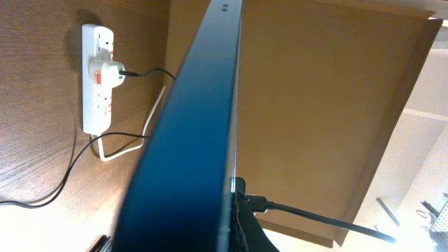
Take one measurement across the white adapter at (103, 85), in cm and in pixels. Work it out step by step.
True size ~ 20.5 cm
Opposite edges: (103, 26), (103, 131)
Size in pixels = 131 - 26 = 105 px
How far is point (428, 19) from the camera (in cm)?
62.8
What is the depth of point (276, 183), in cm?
85.5
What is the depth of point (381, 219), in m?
2.513
